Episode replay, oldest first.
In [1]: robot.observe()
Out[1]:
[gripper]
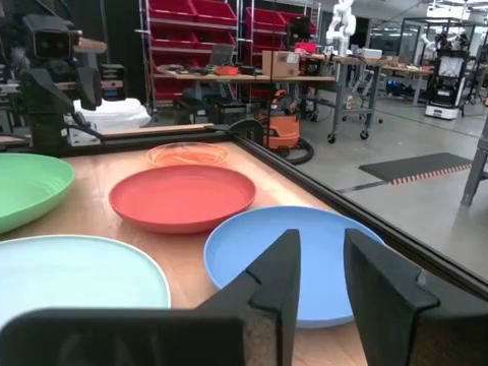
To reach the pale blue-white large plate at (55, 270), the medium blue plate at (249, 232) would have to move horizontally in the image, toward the left.
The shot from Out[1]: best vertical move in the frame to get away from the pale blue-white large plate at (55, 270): up
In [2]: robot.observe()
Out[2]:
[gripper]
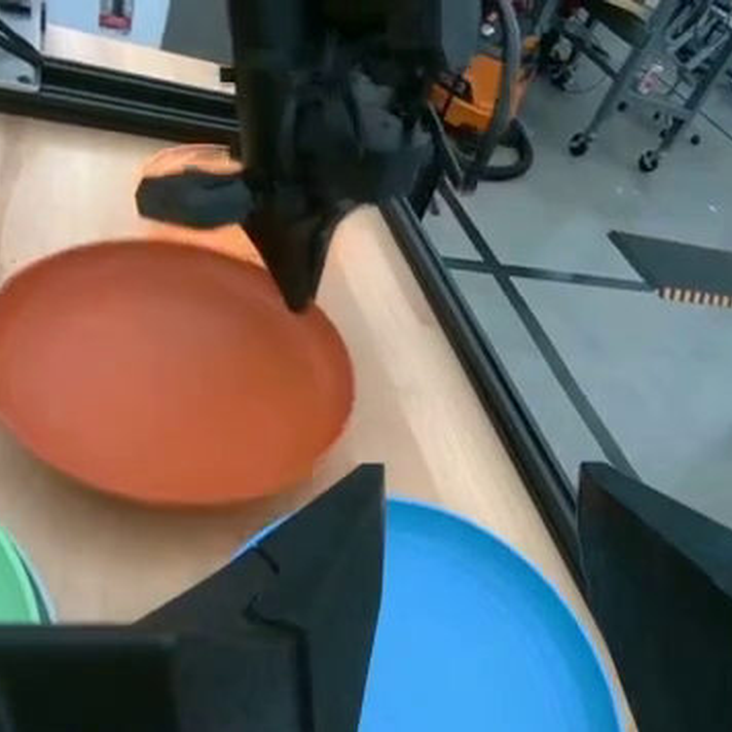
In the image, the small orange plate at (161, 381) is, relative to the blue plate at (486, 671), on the left.
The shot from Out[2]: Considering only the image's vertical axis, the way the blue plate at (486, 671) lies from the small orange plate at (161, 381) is down.
